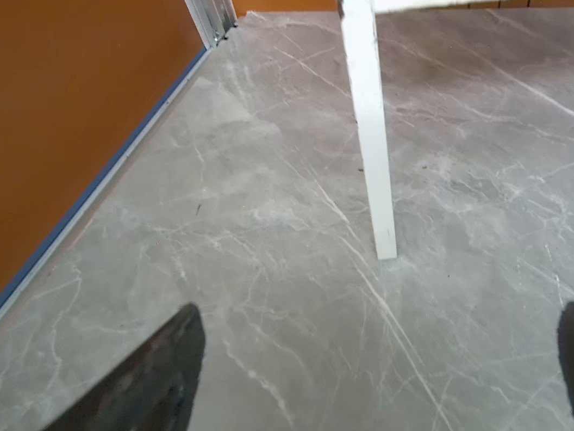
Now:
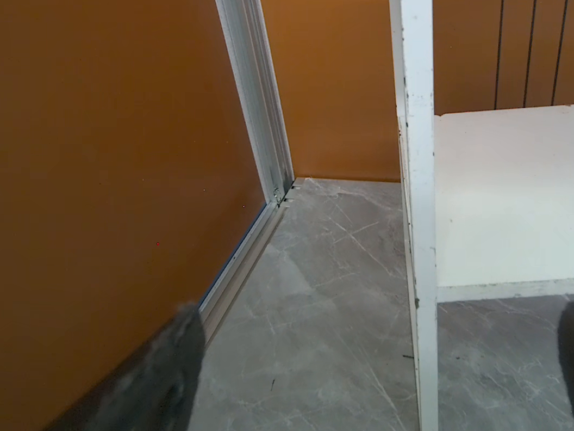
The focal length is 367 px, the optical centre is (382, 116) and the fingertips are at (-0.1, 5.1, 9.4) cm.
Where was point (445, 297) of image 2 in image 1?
[391, 5]
